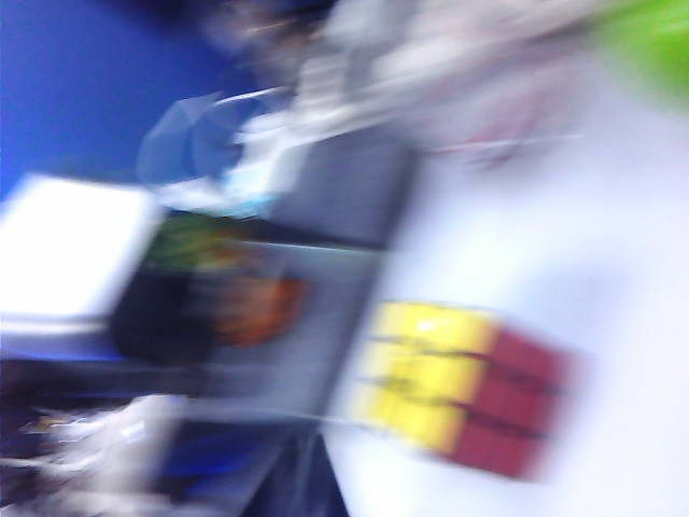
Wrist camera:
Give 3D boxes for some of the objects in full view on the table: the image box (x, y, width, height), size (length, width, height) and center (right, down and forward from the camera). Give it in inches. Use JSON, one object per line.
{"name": "yellow and red cube", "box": [360, 303, 210, 174], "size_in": [5.5, 2.2, 2.3], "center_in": [1.2, 2.2, 10.0]}

